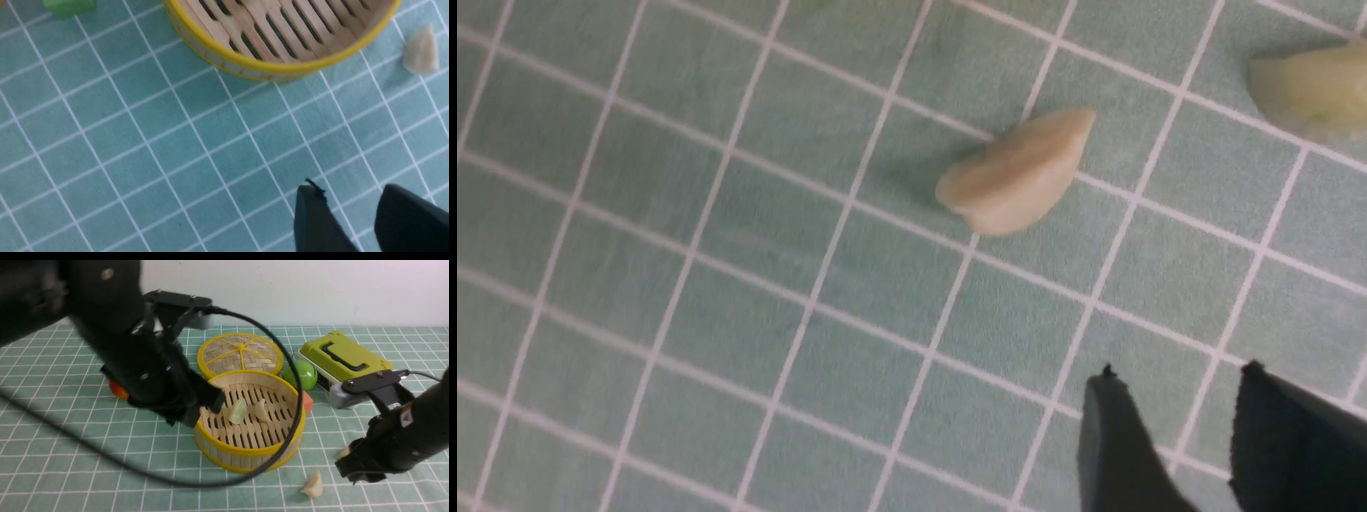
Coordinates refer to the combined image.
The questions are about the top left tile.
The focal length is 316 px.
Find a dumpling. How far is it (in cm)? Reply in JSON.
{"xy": [420, 50], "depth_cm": 32.4}
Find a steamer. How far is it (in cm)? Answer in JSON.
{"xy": [280, 66], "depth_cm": 26.3}
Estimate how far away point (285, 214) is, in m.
0.333
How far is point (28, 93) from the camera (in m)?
0.306
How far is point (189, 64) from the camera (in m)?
0.320
